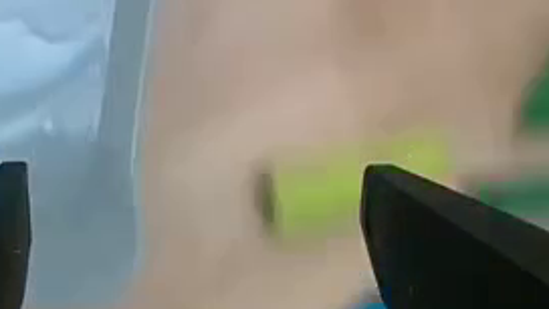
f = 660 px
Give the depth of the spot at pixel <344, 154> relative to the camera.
Roughly 292 mm.
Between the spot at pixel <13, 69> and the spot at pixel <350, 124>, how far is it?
Roughly 144 mm.
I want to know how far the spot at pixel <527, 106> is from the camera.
Roughly 317 mm.
